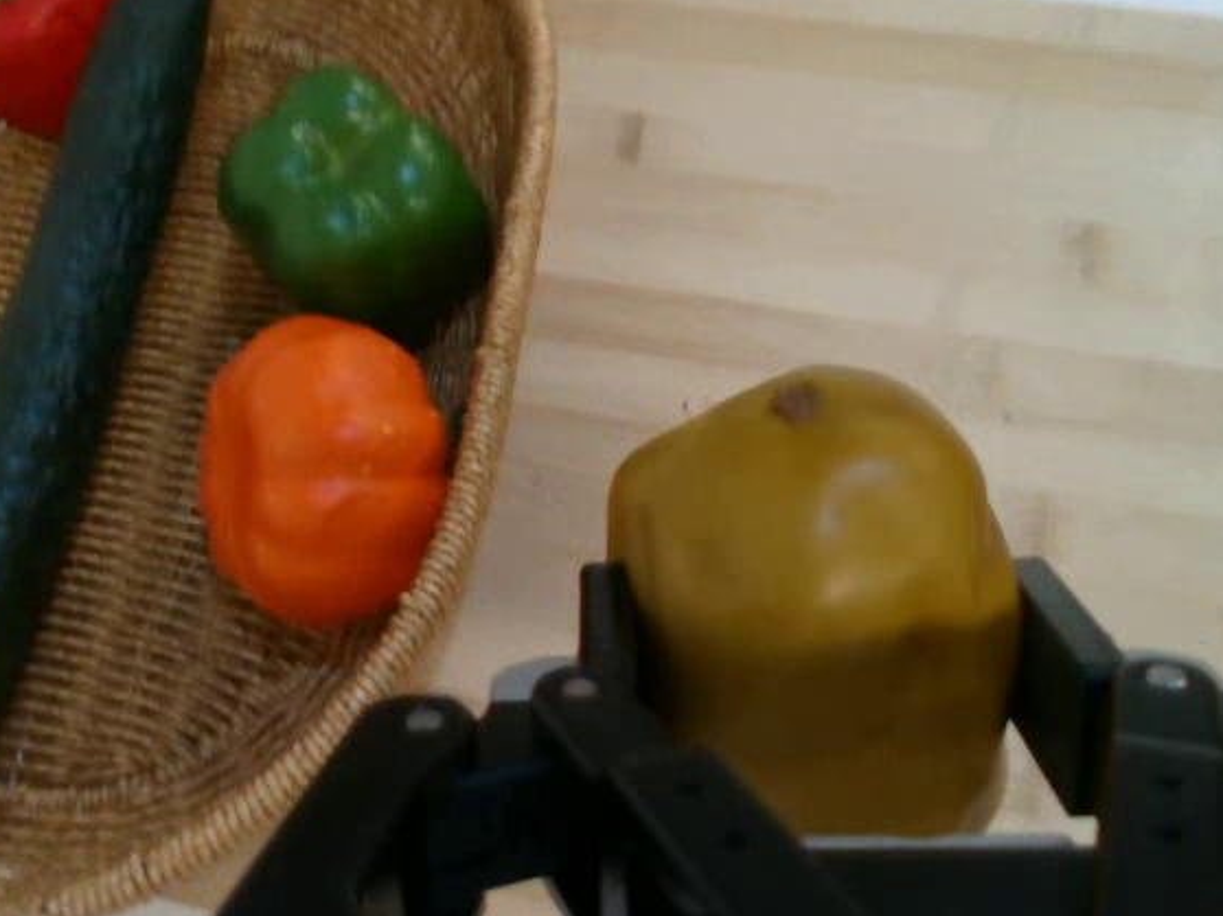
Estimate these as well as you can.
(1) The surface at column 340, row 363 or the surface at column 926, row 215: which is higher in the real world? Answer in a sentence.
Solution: The surface at column 340, row 363 is higher.
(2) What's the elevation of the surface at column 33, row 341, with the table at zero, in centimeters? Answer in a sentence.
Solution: It's 5.3 centimetres up.
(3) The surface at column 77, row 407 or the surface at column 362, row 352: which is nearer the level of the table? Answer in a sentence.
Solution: The surface at column 77, row 407 is lower.
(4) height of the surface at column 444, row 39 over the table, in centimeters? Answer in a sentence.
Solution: It's 2.6 centimetres up.
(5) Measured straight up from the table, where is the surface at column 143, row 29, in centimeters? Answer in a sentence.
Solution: It's 7.2 centimetres up.
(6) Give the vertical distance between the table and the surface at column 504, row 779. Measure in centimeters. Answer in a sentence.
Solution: It's 23.8 centimetres up.
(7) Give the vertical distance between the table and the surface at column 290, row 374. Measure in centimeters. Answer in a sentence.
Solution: It's 8.1 centimetres up.
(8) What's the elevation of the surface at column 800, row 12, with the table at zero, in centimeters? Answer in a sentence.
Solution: It's 0.0 centimetres up.
